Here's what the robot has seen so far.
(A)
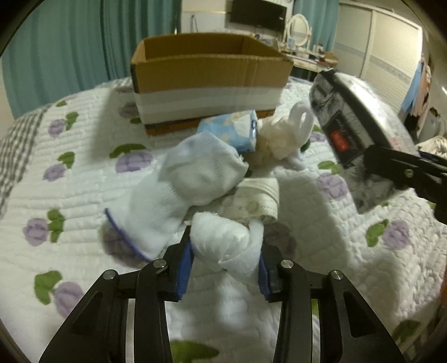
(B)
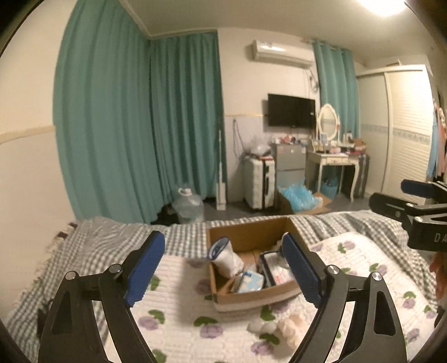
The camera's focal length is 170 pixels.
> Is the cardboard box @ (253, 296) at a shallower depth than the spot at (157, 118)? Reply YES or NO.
YES
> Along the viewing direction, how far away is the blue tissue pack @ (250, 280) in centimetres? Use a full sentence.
The distance between the camera and the blue tissue pack @ (250, 280) comes out to 32cm.
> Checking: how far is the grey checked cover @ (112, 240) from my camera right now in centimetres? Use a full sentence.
The grey checked cover @ (112, 240) lies at roughly 43cm from the camera.
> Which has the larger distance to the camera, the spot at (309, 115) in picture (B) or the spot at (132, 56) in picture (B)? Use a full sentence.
When the spot at (309, 115) in picture (B) and the spot at (132, 56) in picture (B) are compared by camera distance, the farther is the spot at (309, 115) in picture (B).
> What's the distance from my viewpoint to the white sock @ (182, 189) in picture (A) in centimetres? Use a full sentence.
The distance between the lens and the white sock @ (182, 189) in picture (A) is 12cm.
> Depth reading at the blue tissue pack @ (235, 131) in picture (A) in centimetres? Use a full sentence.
From where the picture was taken, the blue tissue pack @ (235, 131) in picture (A) is about 16cm away.
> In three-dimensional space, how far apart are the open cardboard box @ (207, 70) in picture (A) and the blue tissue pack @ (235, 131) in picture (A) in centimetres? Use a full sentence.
The blue tissue pack @ (235, 131) in picture (A) lies at a distance from the open cardboard box @ (207, 70) in picture (A) of about 8cm.
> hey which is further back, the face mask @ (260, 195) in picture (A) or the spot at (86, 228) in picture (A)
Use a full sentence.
Of the face mask @ (260, 195) in picture (A) and the spot at (86, 228) in picture (A), the one with the larger depth is the spot at (86, 228) in picture (A).
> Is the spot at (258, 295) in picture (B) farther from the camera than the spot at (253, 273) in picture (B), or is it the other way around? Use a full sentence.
From the camera's viewpoint, the farther of the spot at (258, 295) in picture (B) and the spot at (253, 273) in picture (B) is the spot at (253, 273) in picture (B).
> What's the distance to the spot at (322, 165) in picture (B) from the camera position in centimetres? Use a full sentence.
The spot at (322, 165) in picture (B) appears at a camera distance of 170cm.
